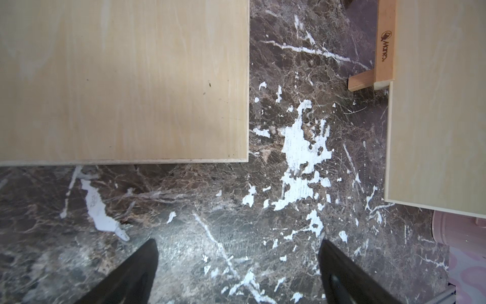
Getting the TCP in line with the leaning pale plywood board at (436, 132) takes 22.3 centimeters right and 2.0 centimeters up.
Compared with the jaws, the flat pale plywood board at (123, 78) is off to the left.
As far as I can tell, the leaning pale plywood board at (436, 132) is 19.1 centimeters from the camera.
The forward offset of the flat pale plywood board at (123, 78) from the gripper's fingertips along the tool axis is 7.6 centimeters.
